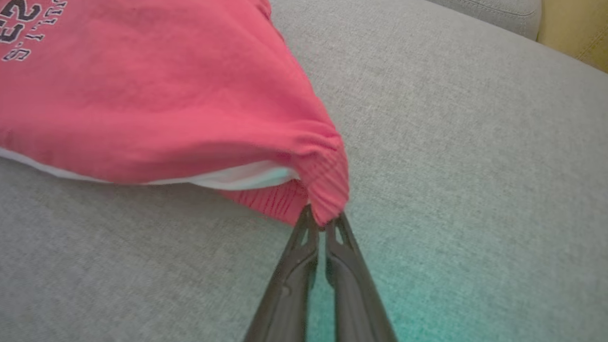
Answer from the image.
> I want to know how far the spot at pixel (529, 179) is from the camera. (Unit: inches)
The depth is 5.3 inches.
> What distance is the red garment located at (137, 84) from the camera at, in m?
Its depth is about 0.122 meters.
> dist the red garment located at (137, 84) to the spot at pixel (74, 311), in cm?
roughly 9.7 centimeters
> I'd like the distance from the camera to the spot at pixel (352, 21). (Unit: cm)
The depth is 21.2 centimeters.
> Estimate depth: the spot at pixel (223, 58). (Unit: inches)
Maybe 4.8 inches.
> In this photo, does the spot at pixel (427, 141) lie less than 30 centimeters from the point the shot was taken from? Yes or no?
yes
